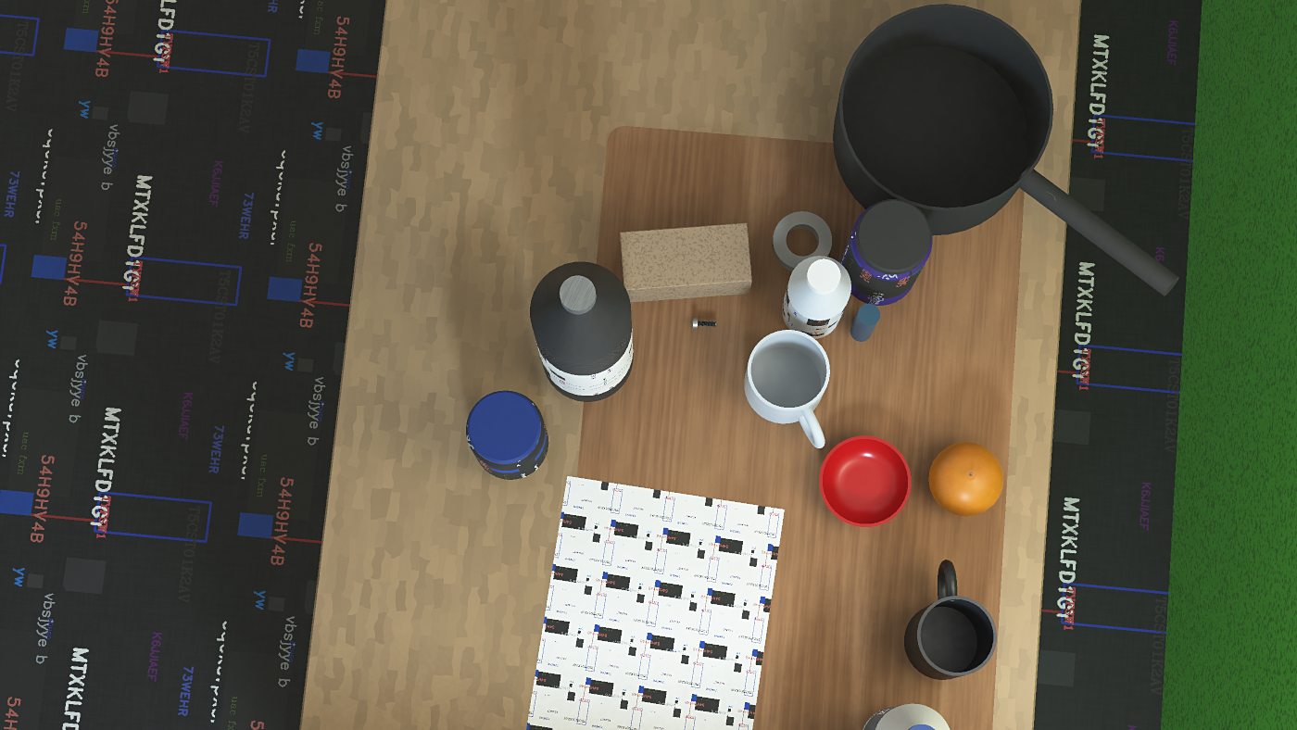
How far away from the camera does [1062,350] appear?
3.104 metres

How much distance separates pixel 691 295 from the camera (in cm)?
221.6

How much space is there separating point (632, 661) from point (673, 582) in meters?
0.085

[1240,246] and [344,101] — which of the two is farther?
[344,101]

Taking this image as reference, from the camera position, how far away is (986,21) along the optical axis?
7.127 ft

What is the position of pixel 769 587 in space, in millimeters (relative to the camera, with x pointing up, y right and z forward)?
(-212, 115, 2184)

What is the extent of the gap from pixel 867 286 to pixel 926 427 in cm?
15.7

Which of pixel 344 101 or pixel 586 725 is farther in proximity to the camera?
pixel 344 101

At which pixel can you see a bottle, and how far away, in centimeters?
[816, 296], 208.9 centimeters

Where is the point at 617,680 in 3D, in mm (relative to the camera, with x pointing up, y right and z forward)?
(-298, -29, 2169)

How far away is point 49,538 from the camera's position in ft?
10.051

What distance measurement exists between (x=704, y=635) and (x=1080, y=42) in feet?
4.392

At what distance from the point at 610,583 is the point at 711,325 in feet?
0.873

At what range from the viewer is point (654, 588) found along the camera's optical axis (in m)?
2.184

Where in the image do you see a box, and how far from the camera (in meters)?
(686, 262), 2.174 meters

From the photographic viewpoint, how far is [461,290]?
223.3 cm

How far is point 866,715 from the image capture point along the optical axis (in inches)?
85.18

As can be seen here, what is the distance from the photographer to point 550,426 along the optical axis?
87.02 inches

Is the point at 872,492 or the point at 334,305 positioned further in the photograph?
the point at 334,305
